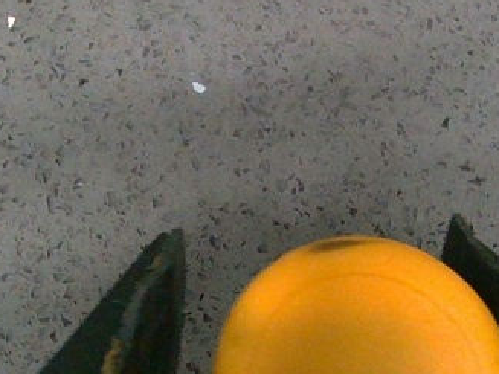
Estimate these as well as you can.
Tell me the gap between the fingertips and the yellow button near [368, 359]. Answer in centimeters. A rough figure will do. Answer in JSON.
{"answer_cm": 3}
